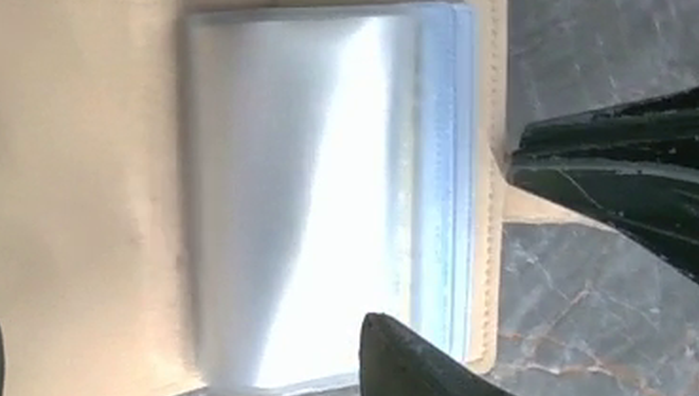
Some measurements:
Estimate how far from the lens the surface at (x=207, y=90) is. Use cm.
19.7 centimetres
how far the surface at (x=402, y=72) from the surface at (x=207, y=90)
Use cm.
4.7 centimetres
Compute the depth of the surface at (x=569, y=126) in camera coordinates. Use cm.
20.4 centimetres
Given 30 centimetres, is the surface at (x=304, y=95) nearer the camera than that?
Yes
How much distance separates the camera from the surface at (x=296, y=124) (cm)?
19.7 centimetres
